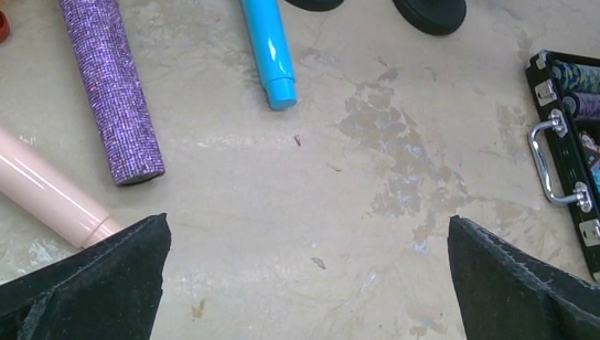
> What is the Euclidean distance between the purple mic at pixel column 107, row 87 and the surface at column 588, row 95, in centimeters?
My estimate is 57.1 cm.
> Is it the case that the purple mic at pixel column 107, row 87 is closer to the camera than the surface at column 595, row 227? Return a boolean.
true
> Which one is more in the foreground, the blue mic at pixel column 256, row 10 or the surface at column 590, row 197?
The blue mic at pixel column 256, row 10 is closest.
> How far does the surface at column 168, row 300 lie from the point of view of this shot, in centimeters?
About 35.7 cm.
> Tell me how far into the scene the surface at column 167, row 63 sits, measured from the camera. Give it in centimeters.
I'd estimate 41.5 cm.
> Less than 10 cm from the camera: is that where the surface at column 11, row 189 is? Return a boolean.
false
